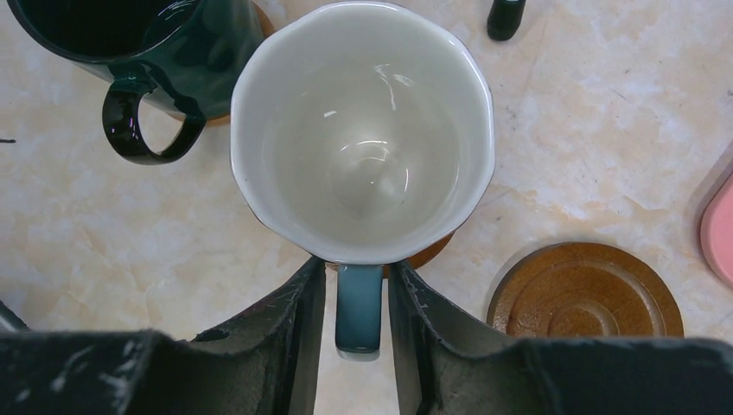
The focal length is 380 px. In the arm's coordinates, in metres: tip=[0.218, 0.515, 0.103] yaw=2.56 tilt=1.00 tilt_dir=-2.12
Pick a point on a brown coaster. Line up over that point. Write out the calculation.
Brown coaster: at (581, 290)
Spot straight below the gripper: (356, 261)
Error right in the picture ~ 0.127 m
Error up in the picture ~ -0.017 m
Picture right, in the arm's axes = (cos(yaw), sin(yaw)) = (cos(2.56), sin(2.56)) = (-0.836, 0.549)
Picture up, in the arm's axes = (-sin(yaw), cos(yaw)) = (-0.549, -0.836)
Move = error right * picture right + error up * picture up = 0.127 * (-0.836, 0.549) + (-0.017) * (-0.549, -0.836) = (-0.097, 0.084) m
New position = tip + move = (0.218, 0.515) + (-0.097, 0.084) = (0.121, 0.599) m
Length of the move = sqrt((-0.097)**2 + 0.084**2) = 0.128 m
Lined up to begin with (within 0.02 m)? 0.128 >= 0.02, so no
